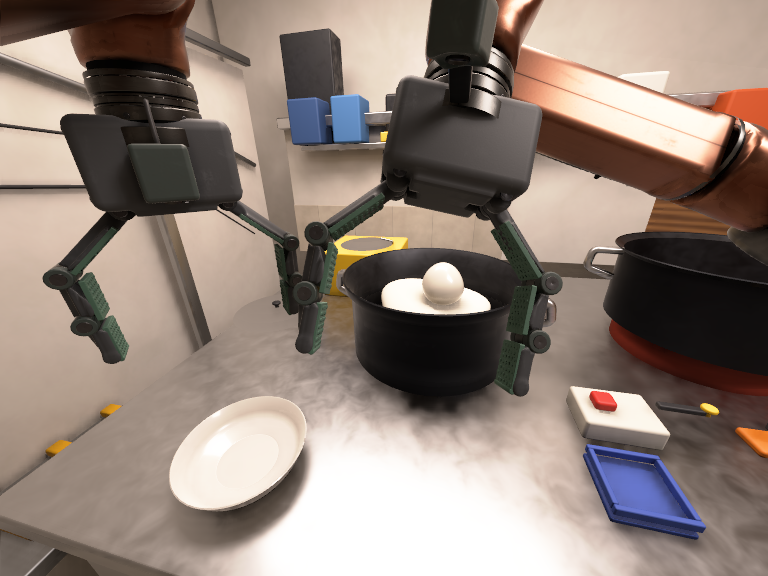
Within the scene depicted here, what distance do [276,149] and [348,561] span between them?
239.5 cm

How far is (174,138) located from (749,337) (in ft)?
3.813

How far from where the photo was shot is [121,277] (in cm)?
111.8

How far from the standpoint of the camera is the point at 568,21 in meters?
1.562

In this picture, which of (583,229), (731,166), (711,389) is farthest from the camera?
(583,229)

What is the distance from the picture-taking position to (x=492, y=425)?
27.84 inches

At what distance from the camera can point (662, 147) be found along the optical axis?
246mm

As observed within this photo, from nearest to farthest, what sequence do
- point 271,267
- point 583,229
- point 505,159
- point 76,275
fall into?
point 505,159, point 76,275, point 583,229, point 271,267

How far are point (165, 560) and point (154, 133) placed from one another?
2.152ft

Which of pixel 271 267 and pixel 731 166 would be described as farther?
pixel 271 267

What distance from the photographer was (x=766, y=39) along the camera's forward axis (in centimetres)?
142.9

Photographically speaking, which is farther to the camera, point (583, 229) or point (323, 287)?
point (583, 229)

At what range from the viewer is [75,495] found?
577 millimetres

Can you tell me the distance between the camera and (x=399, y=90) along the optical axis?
180 mm

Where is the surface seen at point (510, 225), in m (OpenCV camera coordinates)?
(0.085, -0.042, 0.195)

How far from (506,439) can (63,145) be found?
155.4cm

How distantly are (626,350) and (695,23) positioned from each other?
5.861 feet

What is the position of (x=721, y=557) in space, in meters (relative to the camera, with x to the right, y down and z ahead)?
(0.542, 0.433, 0.467)

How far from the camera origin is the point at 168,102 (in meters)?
0.197

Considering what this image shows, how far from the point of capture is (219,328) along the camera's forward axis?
5.319 ft

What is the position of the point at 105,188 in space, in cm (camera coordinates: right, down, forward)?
(-18.5, -6.6, 19.3)

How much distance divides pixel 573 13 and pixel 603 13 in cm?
14.5

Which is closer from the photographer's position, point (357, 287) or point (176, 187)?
point (176, 187)
